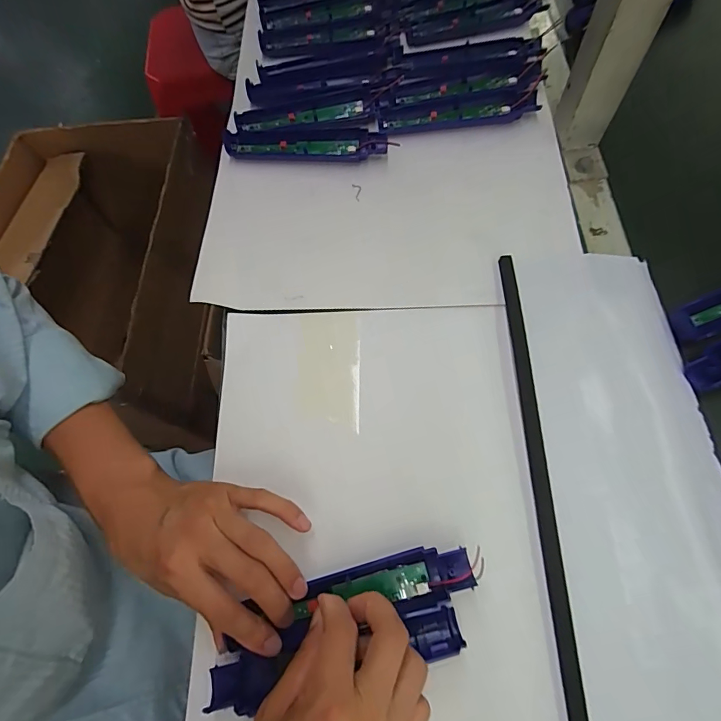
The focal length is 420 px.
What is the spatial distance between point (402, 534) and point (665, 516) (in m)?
0.195

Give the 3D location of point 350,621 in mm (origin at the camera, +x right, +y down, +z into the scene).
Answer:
(-6, 155, 248)

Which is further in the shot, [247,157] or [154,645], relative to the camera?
[247,157]

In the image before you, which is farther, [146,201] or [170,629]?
[146,201]

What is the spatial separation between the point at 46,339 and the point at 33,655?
23.0cm

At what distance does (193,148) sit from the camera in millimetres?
859

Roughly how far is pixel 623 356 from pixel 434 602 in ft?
0.836

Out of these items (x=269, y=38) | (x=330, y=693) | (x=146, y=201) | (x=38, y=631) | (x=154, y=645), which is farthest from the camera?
(x=146, y=201)

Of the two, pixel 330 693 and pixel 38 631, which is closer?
pixel 330 693

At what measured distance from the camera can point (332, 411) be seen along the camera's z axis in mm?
373

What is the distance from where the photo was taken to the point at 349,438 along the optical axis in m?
0.367

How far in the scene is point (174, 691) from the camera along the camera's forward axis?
1.071ft

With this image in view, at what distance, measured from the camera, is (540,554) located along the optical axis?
0.319 m

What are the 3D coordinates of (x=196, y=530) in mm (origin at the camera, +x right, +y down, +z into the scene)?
(-108, 112, 274)

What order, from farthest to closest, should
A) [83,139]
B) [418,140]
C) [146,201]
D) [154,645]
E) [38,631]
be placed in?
[146,201], [83,139], [418,140], [154,645], [38,631]

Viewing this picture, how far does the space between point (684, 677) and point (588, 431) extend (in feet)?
0.550

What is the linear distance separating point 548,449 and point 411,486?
11.9 cm

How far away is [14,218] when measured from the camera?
796 mm

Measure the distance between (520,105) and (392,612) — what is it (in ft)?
1.653

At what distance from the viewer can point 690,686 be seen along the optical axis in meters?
0.272

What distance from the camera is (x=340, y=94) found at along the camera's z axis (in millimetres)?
484

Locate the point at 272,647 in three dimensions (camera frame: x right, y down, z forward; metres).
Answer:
(-0.058, 0.189, 0.275)

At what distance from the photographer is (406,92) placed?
1.575 feet
